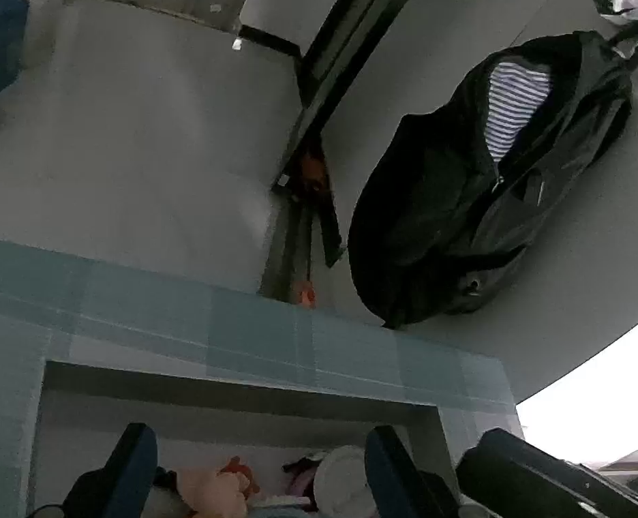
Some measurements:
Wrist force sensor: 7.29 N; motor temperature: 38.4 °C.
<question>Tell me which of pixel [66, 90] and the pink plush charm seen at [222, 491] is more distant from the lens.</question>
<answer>pixel [66, 90]</answer>
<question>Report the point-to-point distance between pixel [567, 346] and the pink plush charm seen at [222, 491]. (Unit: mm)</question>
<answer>426</answer>
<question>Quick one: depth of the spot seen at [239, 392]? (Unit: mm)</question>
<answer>152</answer>
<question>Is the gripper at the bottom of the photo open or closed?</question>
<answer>The gripper is open, with its two jaws held apart.</answer>
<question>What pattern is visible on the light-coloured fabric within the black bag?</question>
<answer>The fabric has a pattern of dark and light stripes.</answer>
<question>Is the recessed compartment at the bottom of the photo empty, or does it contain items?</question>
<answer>The compartment contains several items.</answer>
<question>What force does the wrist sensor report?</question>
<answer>7.29 N</answer>
